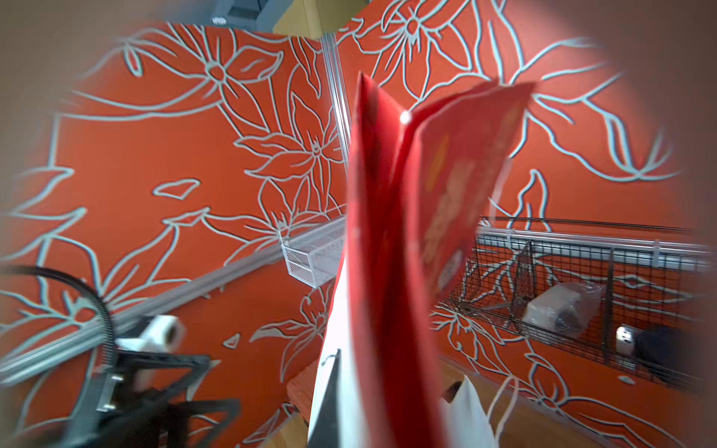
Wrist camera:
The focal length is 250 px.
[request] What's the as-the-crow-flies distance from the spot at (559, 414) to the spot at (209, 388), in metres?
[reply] ~0.814 m
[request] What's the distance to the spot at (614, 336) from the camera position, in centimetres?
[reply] The camera is 41.7 cm from the spot at (614, 336).
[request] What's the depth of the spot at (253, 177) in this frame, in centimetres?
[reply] Around 64.0 cm.
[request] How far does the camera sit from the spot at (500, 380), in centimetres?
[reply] About 66.8 cm.
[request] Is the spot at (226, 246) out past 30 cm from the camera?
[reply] Yes
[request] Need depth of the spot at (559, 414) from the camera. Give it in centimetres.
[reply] I'd say 56.9 cm.
